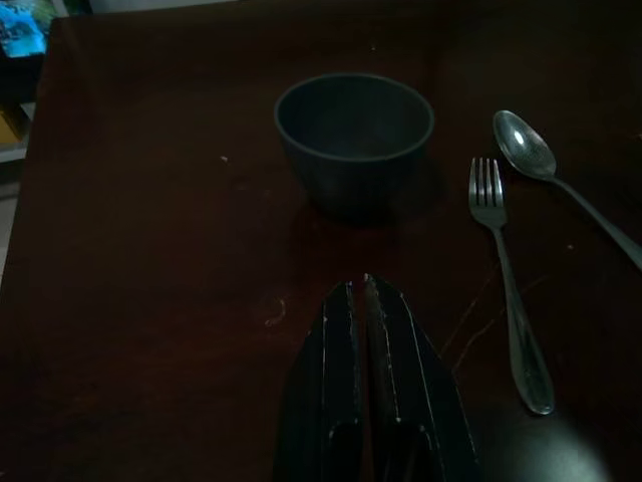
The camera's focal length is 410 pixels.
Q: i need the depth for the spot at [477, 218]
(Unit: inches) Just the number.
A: 12
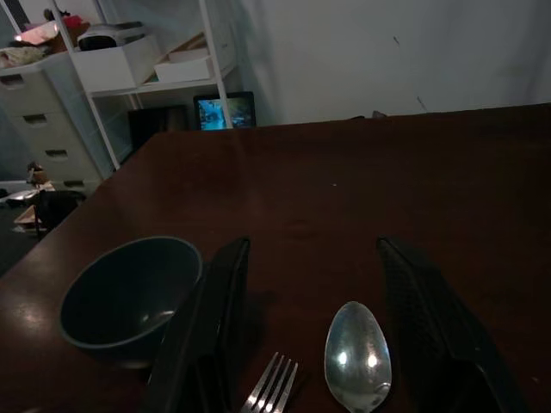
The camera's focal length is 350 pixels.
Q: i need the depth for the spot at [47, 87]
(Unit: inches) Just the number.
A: 51
